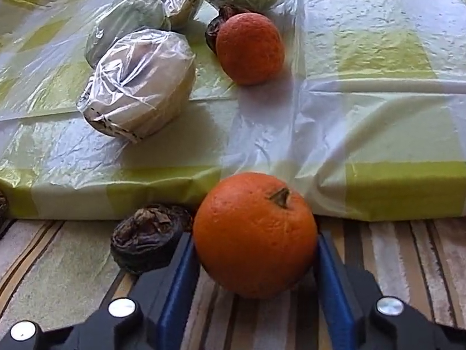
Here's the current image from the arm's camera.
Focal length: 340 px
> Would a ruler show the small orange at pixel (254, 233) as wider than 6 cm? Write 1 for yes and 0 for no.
0
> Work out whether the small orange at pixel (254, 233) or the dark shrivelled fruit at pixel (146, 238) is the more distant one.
the dark shrivelled fruit
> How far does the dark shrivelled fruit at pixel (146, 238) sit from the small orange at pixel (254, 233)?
5.3 cm
